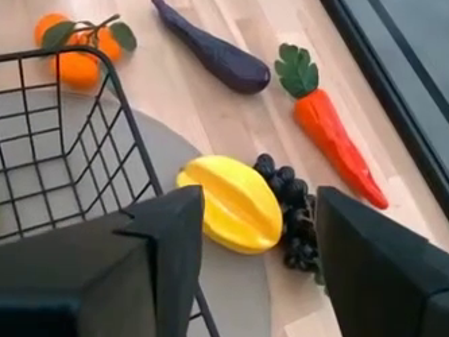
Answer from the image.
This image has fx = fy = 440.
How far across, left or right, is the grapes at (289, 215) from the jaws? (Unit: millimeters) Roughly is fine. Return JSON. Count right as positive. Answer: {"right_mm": 63}
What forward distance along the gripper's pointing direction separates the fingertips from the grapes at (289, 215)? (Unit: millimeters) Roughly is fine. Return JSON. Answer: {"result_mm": 252}
